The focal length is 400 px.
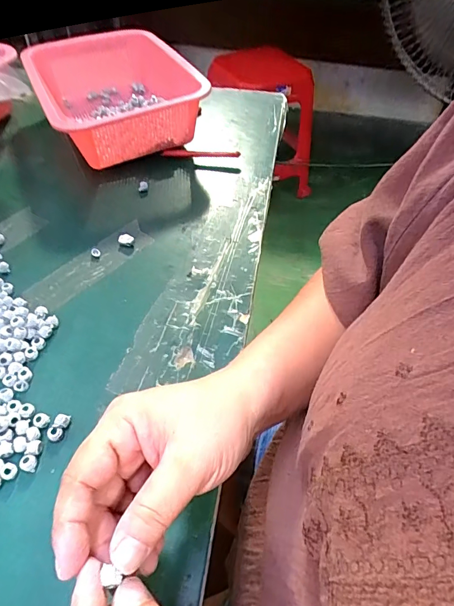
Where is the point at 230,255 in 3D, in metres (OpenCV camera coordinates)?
(0.004, -0.049, 0.417)

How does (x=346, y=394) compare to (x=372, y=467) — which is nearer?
(x=372, y=467)

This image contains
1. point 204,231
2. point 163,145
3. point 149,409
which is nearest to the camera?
point 149,409

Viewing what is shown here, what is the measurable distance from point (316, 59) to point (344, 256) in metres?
1.913

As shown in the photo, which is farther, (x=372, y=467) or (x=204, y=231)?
(x=204, y=231)

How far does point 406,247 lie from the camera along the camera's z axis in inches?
9.16

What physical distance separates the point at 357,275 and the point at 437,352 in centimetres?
12.1

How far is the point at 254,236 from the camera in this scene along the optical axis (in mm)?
435

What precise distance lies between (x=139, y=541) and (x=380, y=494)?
109mm

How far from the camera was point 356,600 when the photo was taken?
5.83 inches

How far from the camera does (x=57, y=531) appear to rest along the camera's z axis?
17.5 cm

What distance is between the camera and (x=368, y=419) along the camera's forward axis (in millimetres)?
167

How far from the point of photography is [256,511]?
0.320 meters

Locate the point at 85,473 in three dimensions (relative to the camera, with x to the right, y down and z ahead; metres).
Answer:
(-0.066, 0.079, 0.185)

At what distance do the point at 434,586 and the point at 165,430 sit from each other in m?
0.124

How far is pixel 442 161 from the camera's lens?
0.711 ft

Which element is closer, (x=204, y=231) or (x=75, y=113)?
(x=204, y=231)

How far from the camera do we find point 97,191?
1.545 feet

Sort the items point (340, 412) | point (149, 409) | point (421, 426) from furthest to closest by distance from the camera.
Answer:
point (149, 409) → point (340, 412) → point (421, 426)

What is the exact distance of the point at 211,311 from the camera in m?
0.370

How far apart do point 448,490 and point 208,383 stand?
0.415ft

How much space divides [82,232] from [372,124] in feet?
6.019

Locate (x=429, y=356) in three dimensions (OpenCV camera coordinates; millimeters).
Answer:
(81, 21, 158)
